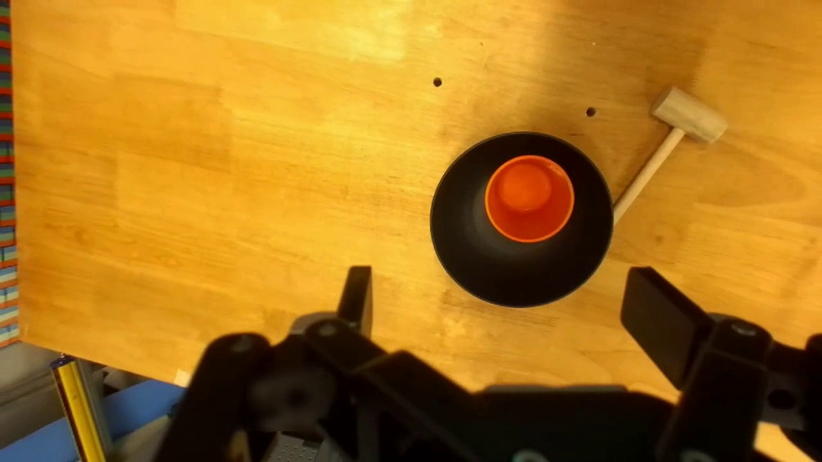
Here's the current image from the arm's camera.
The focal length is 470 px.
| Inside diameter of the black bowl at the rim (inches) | 6 |
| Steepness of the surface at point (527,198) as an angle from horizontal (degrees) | 2 |
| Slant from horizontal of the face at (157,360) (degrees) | 0 |
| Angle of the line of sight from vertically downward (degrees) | 16 |
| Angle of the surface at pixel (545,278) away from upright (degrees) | 26 |
